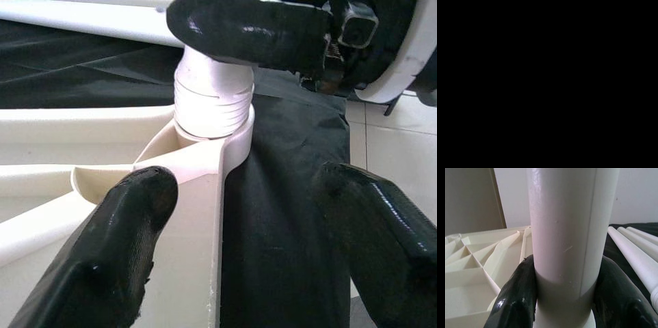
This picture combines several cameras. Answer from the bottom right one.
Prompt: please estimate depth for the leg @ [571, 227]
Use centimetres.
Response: 5.4 centimetres

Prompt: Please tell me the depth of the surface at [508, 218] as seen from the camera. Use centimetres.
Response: 68.9 centimetres

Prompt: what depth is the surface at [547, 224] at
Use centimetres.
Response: 5.7 centimetres

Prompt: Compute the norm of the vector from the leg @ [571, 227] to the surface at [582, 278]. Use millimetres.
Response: 24 millimetres

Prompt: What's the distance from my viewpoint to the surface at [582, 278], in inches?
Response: 2.4 inches

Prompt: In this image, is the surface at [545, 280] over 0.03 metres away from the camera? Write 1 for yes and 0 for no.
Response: 1

